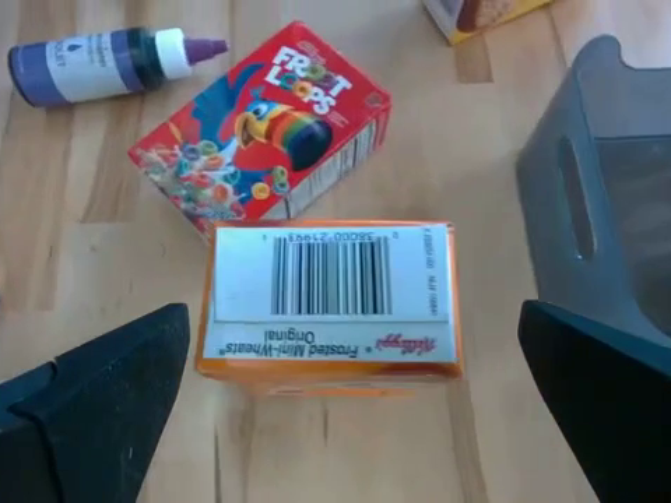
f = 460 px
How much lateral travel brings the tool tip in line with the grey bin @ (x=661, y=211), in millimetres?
Right 183 mm.
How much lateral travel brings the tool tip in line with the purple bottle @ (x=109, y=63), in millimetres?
Left 129 mm.
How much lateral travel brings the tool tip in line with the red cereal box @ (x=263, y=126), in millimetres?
Left 40 mm.
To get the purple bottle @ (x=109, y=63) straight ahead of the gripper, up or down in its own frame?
Up.
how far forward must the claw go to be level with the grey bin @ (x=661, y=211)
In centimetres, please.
15.3 cm.
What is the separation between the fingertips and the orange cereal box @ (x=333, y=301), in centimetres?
1.4 cm.
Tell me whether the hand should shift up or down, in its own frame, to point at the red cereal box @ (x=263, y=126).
Up.
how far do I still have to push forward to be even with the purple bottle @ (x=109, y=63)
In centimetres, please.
17.5 cm.
